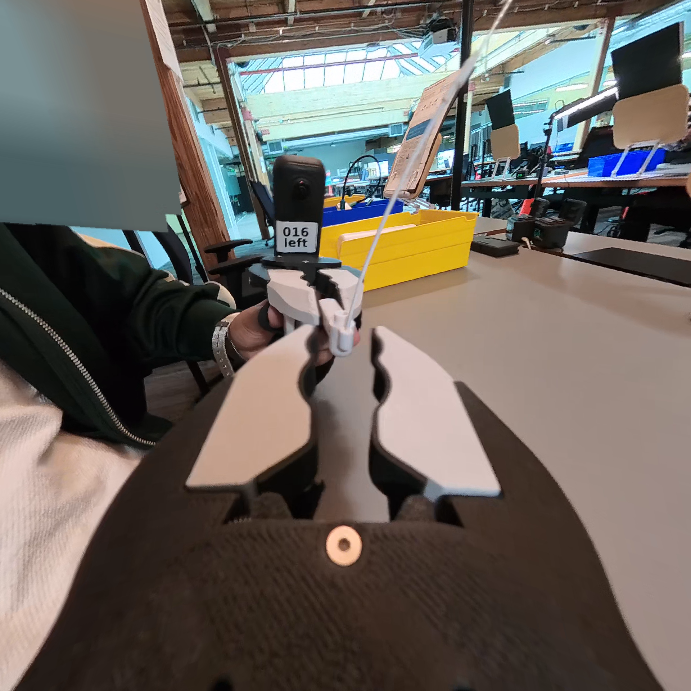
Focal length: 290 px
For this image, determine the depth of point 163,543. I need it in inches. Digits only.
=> 2.1
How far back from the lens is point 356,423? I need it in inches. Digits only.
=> 10.6
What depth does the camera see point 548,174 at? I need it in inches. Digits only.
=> 91.5
